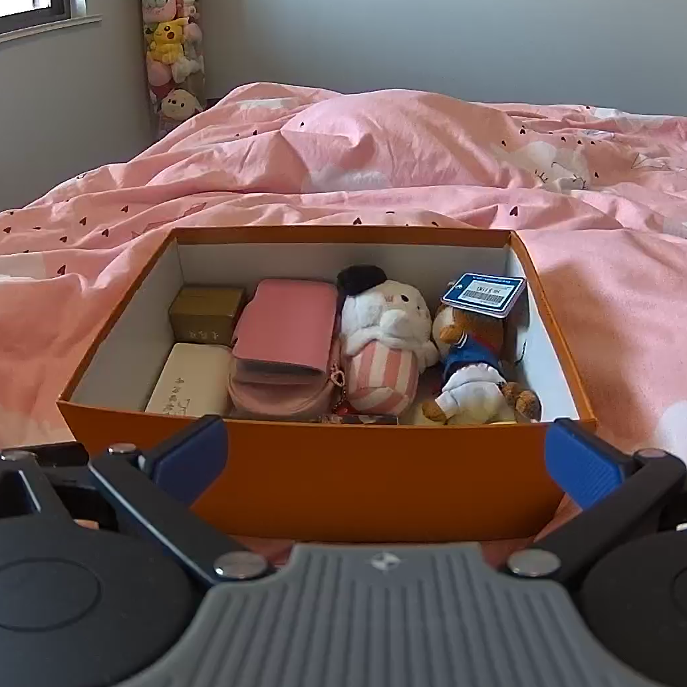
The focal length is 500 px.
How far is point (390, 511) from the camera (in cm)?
26.8
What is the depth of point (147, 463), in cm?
8.8
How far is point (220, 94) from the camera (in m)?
2.073
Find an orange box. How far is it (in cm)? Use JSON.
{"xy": [306, 482], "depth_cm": 25.2}
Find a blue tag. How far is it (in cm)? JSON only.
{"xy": [480, 293], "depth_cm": 38.1}
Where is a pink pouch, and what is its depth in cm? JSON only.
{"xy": [298, 398], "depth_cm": 36.0}
